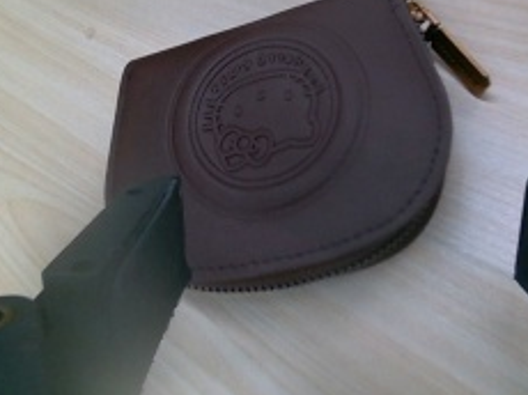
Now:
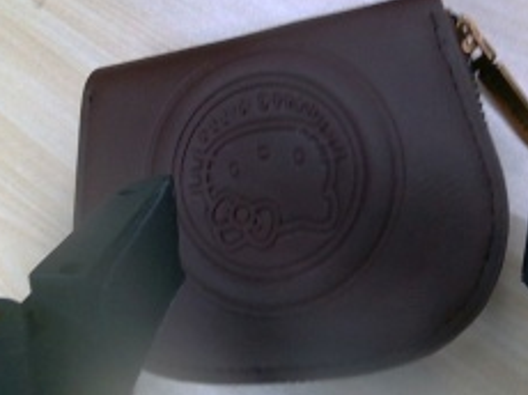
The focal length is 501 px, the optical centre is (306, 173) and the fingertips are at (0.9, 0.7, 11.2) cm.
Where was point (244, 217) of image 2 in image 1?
[245, 144]
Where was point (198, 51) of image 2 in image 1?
[211, 36]
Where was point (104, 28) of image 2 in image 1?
[140, 48]
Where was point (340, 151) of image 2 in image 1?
[320, 87]
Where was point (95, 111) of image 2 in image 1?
[130, 84]
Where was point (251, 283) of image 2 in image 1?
[250, 191]
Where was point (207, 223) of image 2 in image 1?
[216, 152]
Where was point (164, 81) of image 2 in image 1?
[185, 57]
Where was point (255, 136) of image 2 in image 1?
[255, 85]
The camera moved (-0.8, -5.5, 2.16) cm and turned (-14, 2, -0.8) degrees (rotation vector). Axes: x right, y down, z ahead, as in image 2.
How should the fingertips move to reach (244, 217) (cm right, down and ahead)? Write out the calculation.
Match in image 1: (245, 144)
Lens distortion: small
Without the rotation = (245, 144) rotated by (14, -2, 0.8) degrees = (225, 15)
Shift in y = 15 - 217 = -202 px
Pixels from centre = 15 - 173 = -158 px
Depth = (focal length · move down - pixels from centre · move ahead) / shift = (501 · (-5.5) - (-158) · 2.16) / (-202) = (-2755.5 - (-341.28)) / (-202) = -2414.22 / (-202) = 12.0 cm
Right of the camera = (x - centre x) · depth / focal length = (244 - 306) · 12.0 / 501 = -1.5 cm
Down from the camera = (y - centre y) · depth / focal length = (217 - 173) · 12.0 / 501 = 1.1 cm
From the fingertips = (right, down, depth) - fingertips = (-1.5, 1.1, 12.0) - (0.9, 0.7, 11.2) = (-2.4, 0.4, 0.8) cm
Is that point where the fingertips would close? maybe
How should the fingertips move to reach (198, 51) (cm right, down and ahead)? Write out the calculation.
Match in image 1: (211, 36)
Lens distortion: small
Without the rotation = (211, 36) rotated by (14, -2, 0.8) degrees = (185, -111)
Shift in y = -111 - 51 = -162 px
Pixels from centre = -111 - 173 = -284 px
Depth = (focal length · move down - pixels from centre · move ahead) / shift = (501 · (-5.5) - (-284) · 2.16) / (-162) = (-2755.5 - (-613.44)) / (-162) = -2142.06 / (-162) = 13.2 cm
Right of the camera = (x - centre x) · depth / focal length = (198 - 306) · 13.2 / 501 = -2.8 cm
Down from the camera = (y - centre y) · depth / focal length = (51 - 173) · 13.2 / 501 = -3.2 cm
From the fingertips = (right, down, depth) - fingertips = (-2.8, -3.2, 13.2) - (0.9, 0.7, 11.2) = (-3.7, -3.9, 2.0) cm
Is that point where the fingertips would close? no
